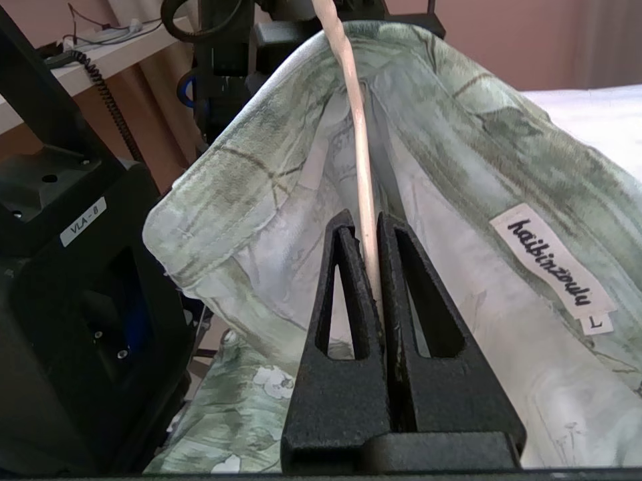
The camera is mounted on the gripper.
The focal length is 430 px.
Input: Tell me if the spot at (277, 410) is farther away than the spot at (22, 233). (Y/N)
Output: Y
Input: Relative to the camera, is the spot at (94, 371) farther off than the spot at (89, 194)? (Y/N)
Output: Y
Input: Who's closer to the camera, the spot at (1, 220) or the spot at (7, 419)?
Output: I'd say the spot at (1, 220).
Input: depth from camera for the spot at (14, 50)
In cm, please.
Output: 26.7 cm.
Input: Please determine how far apart the spot at (277, 410) and the spot at (94, 371) are. In cm, please.
Output: 14.7 cm
